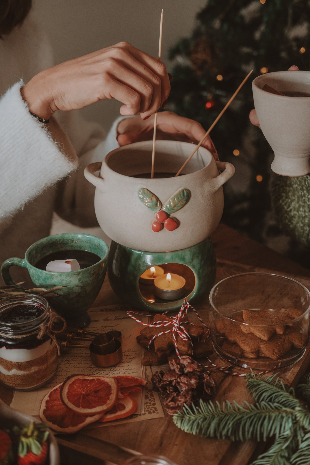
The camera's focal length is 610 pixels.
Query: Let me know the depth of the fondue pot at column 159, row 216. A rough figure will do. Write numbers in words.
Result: sixty-nine centimetres
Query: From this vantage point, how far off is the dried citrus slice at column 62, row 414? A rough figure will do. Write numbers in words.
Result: sixty-three centimetres
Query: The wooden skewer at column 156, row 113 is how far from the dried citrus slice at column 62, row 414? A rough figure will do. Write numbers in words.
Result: thirty-six centimetres
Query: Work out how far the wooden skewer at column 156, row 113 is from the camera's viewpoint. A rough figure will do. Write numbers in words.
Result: seventy-four centimetres
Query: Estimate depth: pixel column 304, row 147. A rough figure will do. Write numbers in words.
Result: seventy centimetres
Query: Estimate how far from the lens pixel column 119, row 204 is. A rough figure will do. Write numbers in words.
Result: seventy centimetres
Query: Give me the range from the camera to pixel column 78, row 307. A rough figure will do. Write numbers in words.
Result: seventy-three centimetres
